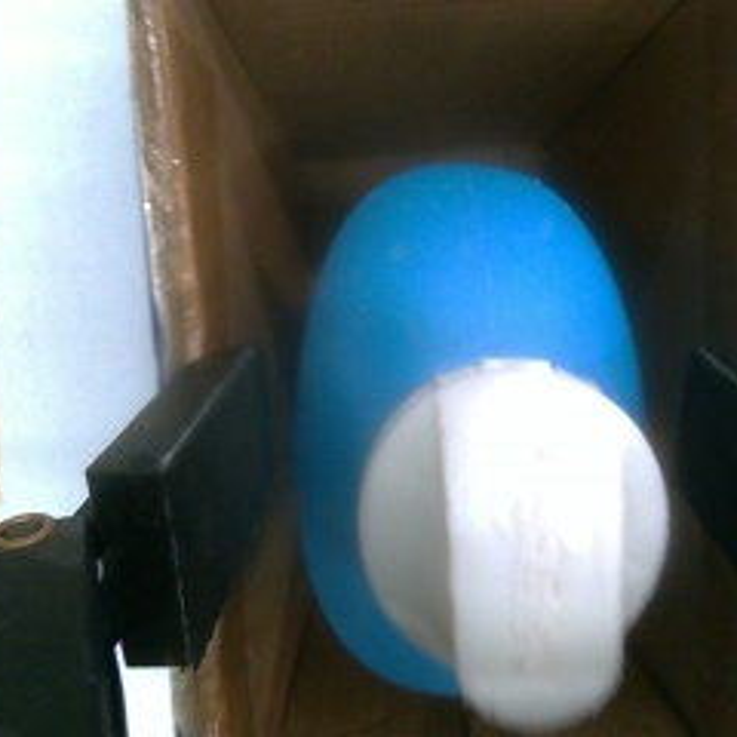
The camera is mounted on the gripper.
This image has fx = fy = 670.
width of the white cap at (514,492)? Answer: My estimate is 0.031 metres.
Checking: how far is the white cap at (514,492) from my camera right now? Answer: Somewhere near 0.063 metres.
